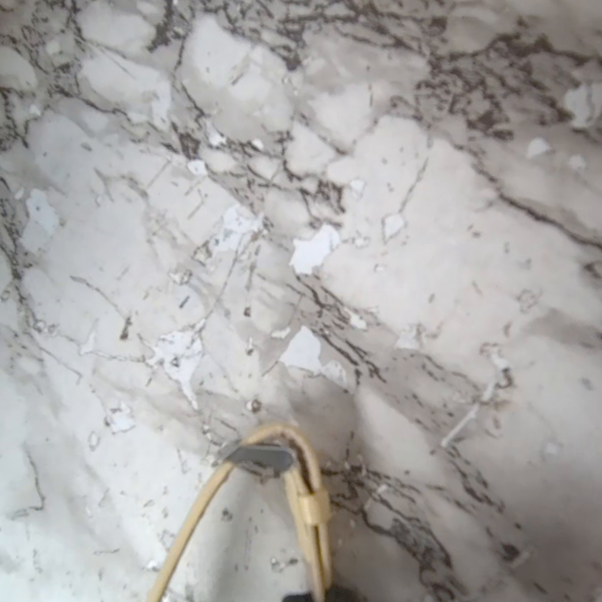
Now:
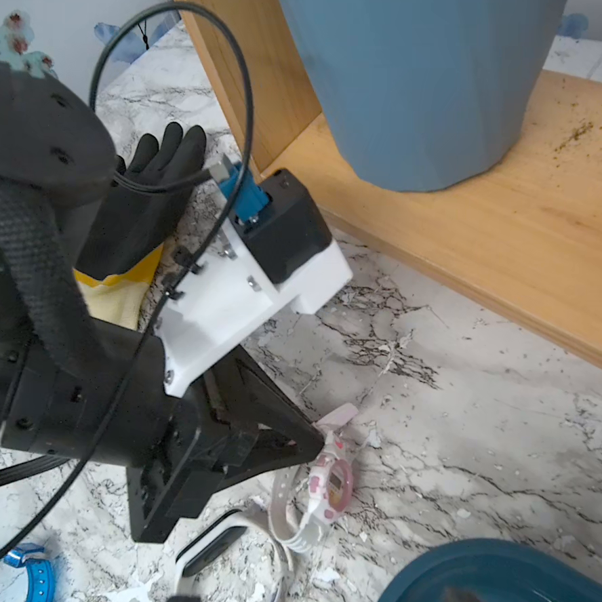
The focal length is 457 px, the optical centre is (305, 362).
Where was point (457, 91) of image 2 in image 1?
out of view
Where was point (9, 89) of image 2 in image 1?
moved
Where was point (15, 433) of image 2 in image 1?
moved
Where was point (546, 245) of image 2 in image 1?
out of view
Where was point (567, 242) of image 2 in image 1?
out of view
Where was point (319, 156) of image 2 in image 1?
out of view
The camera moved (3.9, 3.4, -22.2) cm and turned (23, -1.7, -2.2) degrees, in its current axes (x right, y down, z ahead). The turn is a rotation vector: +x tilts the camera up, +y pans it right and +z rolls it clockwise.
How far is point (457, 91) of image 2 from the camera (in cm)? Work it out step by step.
Match in image 1: out of view, so can't triangulate
Depth by eye: about 19.0 cm
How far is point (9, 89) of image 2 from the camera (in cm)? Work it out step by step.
Match in image 1: it moved, so can't triangulate
Depth by eye: about 11.5 cm
